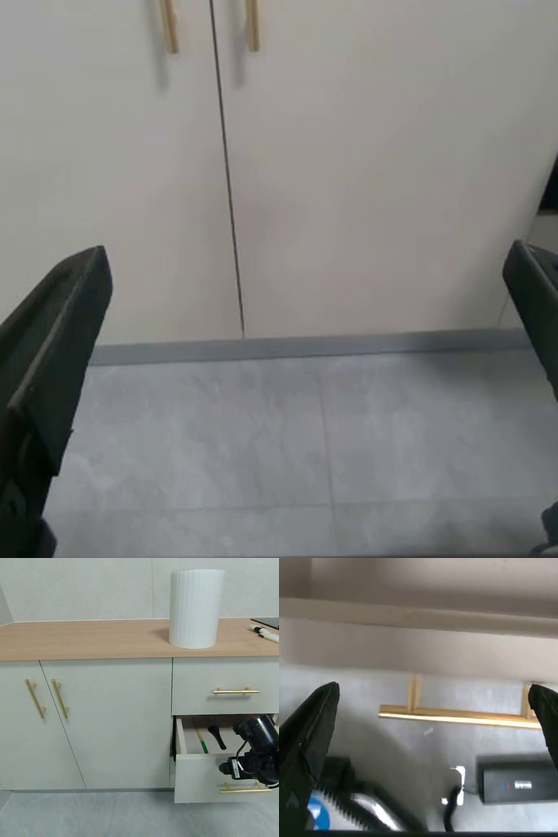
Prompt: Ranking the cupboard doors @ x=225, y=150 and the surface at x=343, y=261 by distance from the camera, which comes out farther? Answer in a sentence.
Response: Comparing the cupboard doors @ x=225, y=150 with the surface at x=343, y=261, the object at greater depth is the surface at x=343, y=261.

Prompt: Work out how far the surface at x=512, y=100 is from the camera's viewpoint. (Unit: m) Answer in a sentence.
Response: Measured from the camera, the surface at x=512, y=100 is 0.598 metres away.

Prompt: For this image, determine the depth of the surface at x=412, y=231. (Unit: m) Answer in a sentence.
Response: The surface at x=412, y=231 has a depth from the camera of 0.712 metres.

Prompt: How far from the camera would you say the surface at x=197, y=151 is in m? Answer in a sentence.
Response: The surface at x=197, y=151 has a depth from the camera of 0.612 metres.

